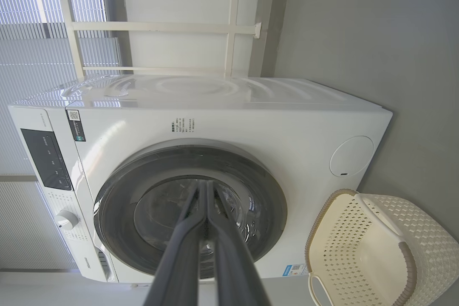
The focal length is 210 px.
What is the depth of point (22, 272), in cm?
186.0
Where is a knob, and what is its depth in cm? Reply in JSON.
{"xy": [65, 219], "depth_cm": 51.0}
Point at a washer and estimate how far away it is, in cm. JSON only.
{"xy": [129, 136], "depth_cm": 41.8}
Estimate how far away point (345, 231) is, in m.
0.510
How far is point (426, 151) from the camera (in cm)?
37.9
